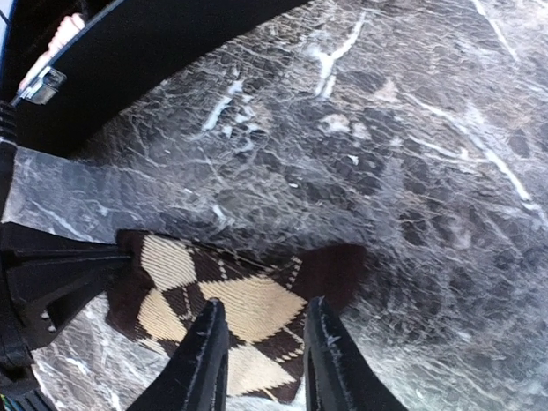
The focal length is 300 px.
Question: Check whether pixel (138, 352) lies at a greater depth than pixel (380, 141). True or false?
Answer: true

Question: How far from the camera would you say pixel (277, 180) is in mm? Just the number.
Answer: 165

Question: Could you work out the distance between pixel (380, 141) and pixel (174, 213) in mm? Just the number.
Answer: 127

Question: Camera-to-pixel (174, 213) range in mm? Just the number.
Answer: 179

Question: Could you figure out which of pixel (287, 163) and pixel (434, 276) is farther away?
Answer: pixel (287, 163)

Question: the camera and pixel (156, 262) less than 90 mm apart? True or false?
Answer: false

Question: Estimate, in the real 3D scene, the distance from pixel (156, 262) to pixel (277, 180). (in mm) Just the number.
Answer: 81

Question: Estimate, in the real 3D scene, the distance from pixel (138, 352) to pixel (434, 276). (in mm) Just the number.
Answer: 192

